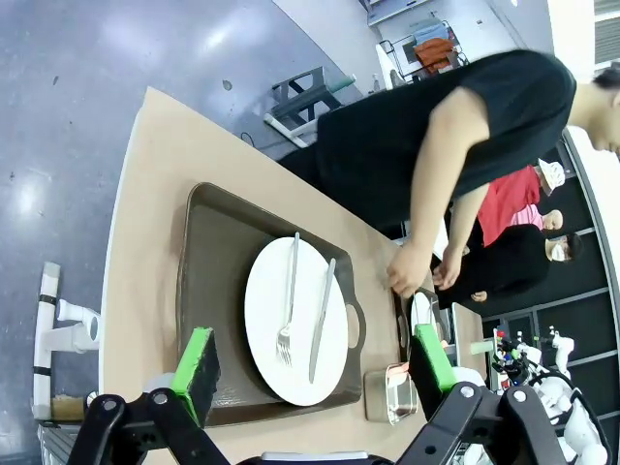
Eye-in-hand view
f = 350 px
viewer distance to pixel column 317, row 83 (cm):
206.1
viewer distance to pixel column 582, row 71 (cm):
262.8
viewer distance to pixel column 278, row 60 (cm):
250.4
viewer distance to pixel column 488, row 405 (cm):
9.2
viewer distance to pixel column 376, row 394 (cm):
63.5
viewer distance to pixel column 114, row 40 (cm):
128.6
